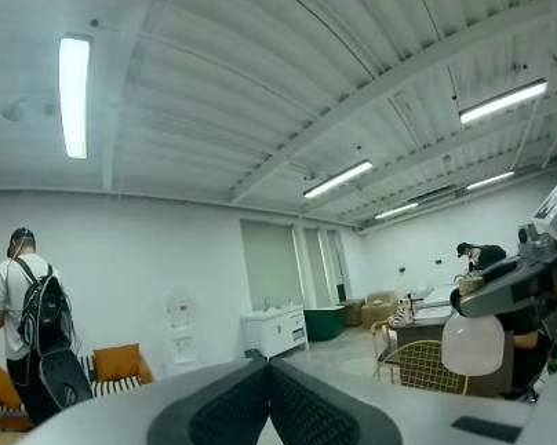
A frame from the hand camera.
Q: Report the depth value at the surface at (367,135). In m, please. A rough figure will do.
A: Around 2.7 m
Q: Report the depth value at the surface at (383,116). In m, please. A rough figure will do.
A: Around 2.3 m
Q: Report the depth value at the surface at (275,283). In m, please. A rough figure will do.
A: Around 3.9 m
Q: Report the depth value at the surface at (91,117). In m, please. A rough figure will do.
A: Around 1.5 m
